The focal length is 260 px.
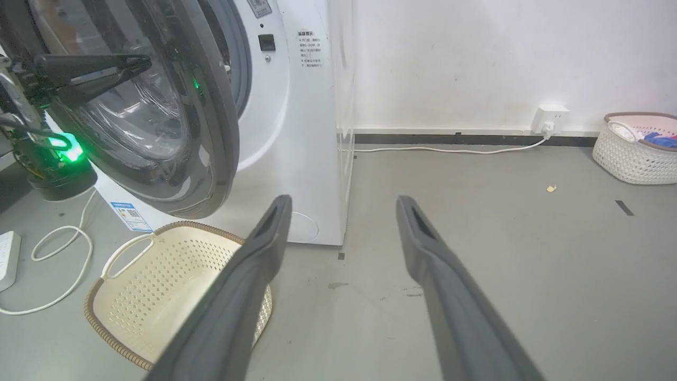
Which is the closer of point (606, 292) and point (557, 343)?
point (557, 343)

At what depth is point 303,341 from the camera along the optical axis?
51.3 cm

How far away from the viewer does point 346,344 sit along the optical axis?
0.504m

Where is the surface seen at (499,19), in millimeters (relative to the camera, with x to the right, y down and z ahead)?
(477, -500, 738)

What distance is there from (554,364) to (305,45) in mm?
690

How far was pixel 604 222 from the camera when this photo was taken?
68.1cm

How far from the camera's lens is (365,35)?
809mm

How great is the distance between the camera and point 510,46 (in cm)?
77.8

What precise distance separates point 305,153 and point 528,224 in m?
0.646

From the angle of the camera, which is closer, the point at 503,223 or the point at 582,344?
the point at 582,344

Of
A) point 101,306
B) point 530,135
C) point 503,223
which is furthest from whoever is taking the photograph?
point 530,135

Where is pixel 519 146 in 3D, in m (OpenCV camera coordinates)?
(0.689, -0.161, 0.963)

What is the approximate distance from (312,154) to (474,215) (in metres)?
0.530

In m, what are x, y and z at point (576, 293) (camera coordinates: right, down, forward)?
(0.525, 0.230, 0.543)

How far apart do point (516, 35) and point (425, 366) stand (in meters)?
0.927

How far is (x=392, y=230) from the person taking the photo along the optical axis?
71.5 centimetres

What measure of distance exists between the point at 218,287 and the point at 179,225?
22.81 inches

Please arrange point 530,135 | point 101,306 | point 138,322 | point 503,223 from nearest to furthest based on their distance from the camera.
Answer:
point 101,306 → point 138,322 → point 503,223 → point 530,135

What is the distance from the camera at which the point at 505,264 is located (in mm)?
613

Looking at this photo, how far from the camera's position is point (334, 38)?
376 millimetres

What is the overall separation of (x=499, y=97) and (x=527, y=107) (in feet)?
0.378

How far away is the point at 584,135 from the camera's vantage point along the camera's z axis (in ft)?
3.016
